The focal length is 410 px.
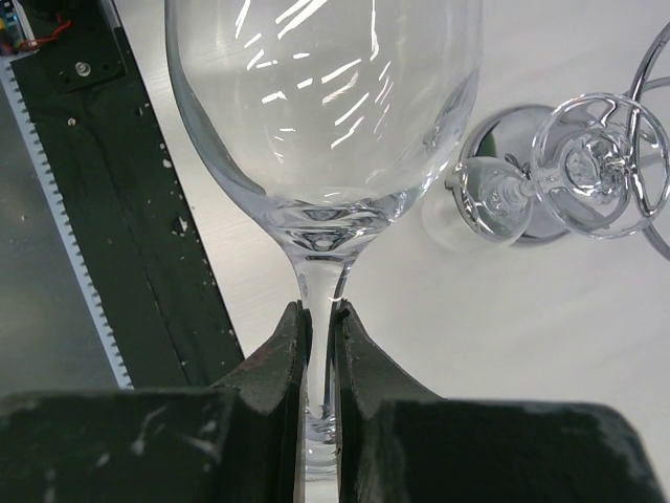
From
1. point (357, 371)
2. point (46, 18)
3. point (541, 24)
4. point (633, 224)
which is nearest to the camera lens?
point (357, 371)

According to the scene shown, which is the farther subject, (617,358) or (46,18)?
(617,358)

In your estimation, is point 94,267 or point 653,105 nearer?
point 94,267

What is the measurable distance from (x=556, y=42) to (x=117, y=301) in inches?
21.04

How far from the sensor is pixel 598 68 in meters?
0.44

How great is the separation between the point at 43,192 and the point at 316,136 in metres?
0.40

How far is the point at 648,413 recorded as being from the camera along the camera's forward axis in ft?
1.48

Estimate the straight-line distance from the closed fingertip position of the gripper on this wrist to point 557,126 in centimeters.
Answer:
14.5

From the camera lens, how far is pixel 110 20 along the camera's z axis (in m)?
0.41

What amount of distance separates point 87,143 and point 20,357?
0.23 m

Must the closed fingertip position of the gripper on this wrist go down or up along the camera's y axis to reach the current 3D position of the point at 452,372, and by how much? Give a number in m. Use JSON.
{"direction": "down", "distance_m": 0.106}

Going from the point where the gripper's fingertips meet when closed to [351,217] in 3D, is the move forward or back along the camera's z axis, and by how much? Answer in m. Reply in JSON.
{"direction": "back", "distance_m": 0.023}

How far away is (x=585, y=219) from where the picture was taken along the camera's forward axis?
0.19 metres

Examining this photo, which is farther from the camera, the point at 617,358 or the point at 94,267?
the point at 617,358

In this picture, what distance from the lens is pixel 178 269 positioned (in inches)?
16.51

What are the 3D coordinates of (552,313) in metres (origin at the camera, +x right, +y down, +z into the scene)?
(0.236, 0.064, 0.442)

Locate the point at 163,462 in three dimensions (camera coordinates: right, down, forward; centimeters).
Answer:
(-1.3, 1.6, 3.0)

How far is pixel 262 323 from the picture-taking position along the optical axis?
1.404 ft

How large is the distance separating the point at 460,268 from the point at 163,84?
14.26 inches

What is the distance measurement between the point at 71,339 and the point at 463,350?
1.336 ft

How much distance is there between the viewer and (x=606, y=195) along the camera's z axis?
7.77 inches

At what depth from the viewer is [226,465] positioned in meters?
0.03

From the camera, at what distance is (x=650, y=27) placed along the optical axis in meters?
0.44

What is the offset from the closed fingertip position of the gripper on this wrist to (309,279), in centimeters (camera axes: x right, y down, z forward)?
(-0.4, -1.3, -2.3)

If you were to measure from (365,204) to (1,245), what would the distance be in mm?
445

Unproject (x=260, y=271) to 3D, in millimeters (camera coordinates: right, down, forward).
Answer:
(-78, 18, 426)

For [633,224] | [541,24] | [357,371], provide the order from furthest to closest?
[541,24]
[633,224]
[357,371]
